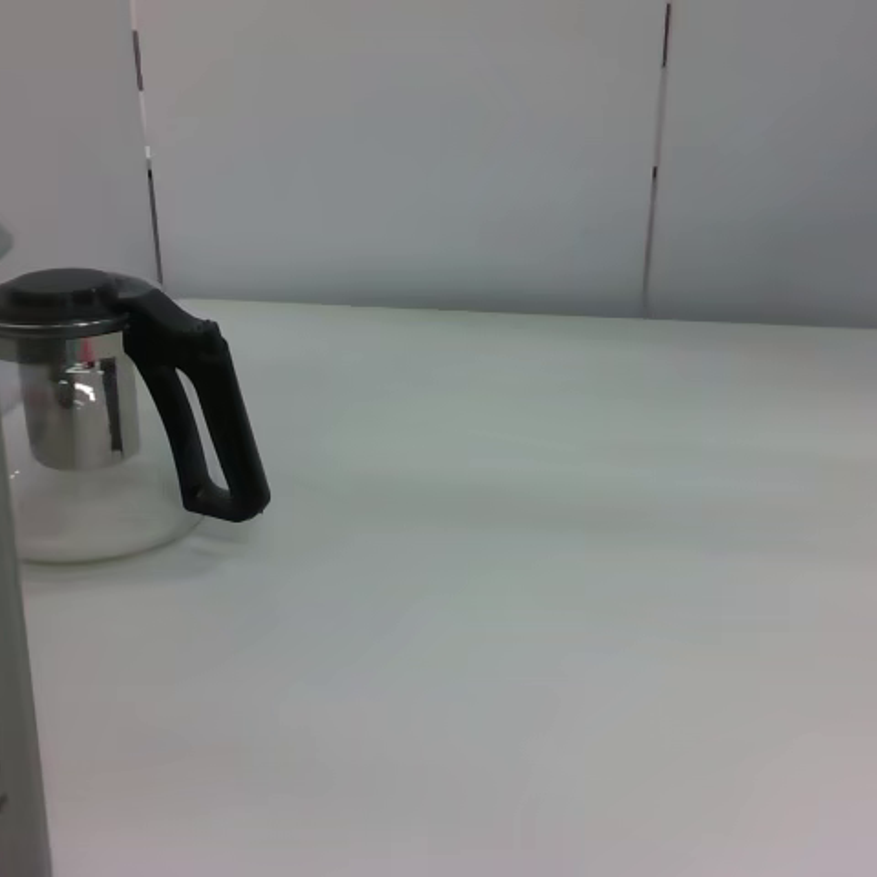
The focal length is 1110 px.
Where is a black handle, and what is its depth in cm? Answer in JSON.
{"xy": [165, 338], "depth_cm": 46.8}
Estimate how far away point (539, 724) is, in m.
0.394
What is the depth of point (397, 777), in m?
0.369
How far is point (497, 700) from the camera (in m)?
0.406
